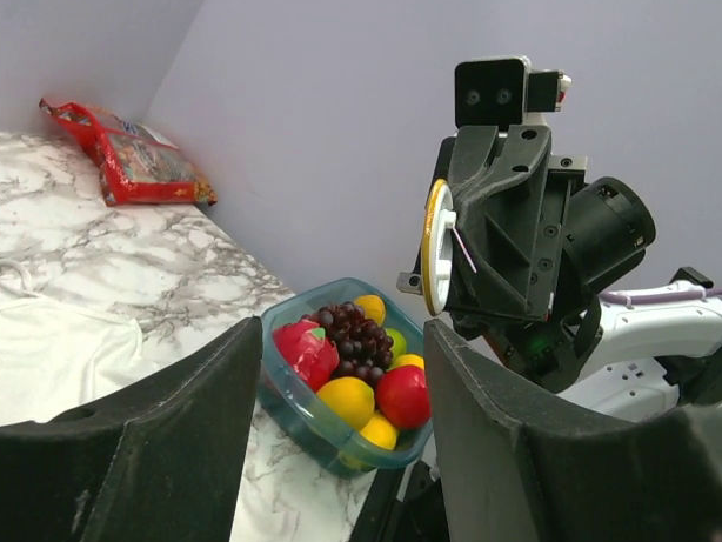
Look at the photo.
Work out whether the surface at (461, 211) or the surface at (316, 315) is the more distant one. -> The surface at (316, 315).
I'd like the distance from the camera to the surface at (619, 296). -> 39.9 centimetres.
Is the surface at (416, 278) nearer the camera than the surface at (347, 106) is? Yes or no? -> Yes.
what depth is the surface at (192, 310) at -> 60.8 centimetres.
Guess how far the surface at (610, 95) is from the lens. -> 66.6 centimetres.
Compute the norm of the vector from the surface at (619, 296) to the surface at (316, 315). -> 36.4 centimetres.
